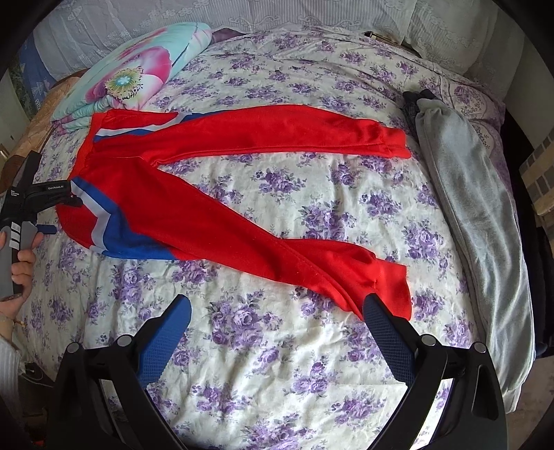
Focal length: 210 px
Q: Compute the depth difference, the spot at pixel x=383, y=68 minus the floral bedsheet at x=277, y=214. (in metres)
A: 0.10 metres.
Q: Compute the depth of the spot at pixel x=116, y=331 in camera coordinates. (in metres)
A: It's 0.20 metres away.
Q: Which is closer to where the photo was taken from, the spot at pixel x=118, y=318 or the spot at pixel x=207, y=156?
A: The spot at pixel x=118, y=318.
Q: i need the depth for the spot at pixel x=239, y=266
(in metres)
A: 0.24 metres.
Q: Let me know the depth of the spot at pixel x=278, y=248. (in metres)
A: Looks like 0.23 metres.
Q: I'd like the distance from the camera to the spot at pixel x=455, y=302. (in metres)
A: I'd say 0.23 metres.
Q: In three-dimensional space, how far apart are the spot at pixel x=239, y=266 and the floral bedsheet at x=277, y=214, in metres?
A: Close to 0.08 metres.
